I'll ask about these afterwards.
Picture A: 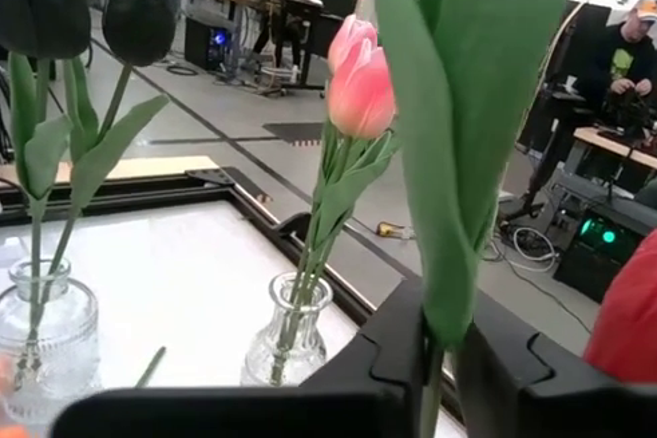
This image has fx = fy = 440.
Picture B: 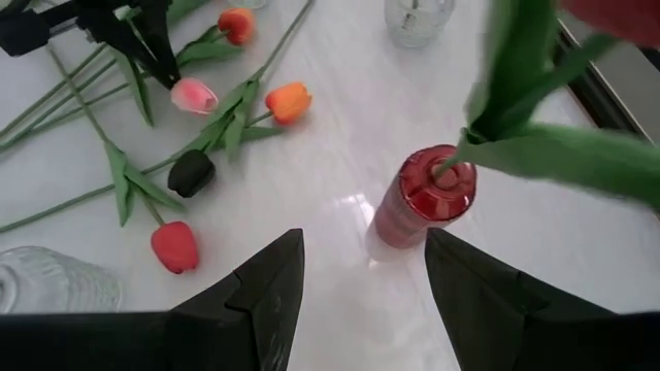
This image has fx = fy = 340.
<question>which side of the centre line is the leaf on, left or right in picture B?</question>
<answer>Left</answer>
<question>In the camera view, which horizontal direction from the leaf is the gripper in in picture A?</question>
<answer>Right</answer>
